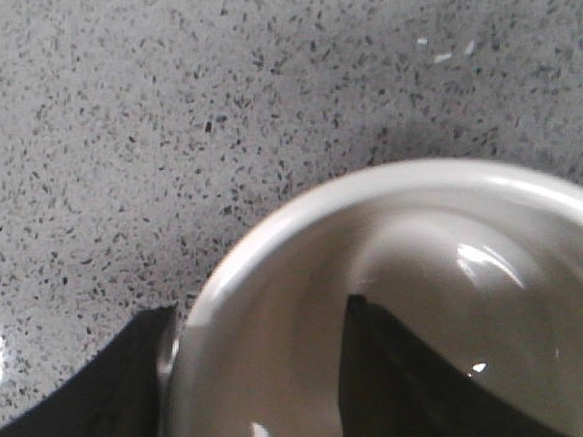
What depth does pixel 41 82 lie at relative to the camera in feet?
0.677

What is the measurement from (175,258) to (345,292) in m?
0.061

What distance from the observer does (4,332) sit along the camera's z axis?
0.207 m

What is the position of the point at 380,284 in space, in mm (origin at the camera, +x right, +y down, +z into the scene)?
(26, 19, 172)

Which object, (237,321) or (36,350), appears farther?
(36,350)

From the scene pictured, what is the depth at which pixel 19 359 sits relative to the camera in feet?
0.676

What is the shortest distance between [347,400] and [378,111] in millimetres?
98

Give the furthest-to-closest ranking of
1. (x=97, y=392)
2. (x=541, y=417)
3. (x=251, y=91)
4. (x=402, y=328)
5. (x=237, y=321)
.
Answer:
(x=251, y=91), (x=541, y=417), (x=237, y=321), (x=402, y=328), (x=97, y=392)

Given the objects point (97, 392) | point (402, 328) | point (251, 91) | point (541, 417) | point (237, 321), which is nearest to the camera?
point (97, 392)

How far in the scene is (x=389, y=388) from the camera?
0.097 metres

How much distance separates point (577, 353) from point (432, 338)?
0.037 meters

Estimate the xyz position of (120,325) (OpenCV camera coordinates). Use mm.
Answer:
(-58, 36, 200)

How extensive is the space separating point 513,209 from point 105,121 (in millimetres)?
135

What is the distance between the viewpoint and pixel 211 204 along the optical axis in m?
0.196

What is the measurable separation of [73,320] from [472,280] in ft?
0.432

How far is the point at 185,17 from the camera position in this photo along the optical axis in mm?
198

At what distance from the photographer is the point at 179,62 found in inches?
7.81

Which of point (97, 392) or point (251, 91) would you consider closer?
point (97, 392)

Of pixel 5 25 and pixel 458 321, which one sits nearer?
pixel 458 321

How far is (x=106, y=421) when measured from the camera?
77 mm

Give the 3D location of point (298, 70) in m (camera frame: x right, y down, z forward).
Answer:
(0.002, -0.048, 0.192)

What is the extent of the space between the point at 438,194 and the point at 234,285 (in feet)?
0.181

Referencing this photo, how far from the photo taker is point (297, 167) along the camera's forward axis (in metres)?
0.191
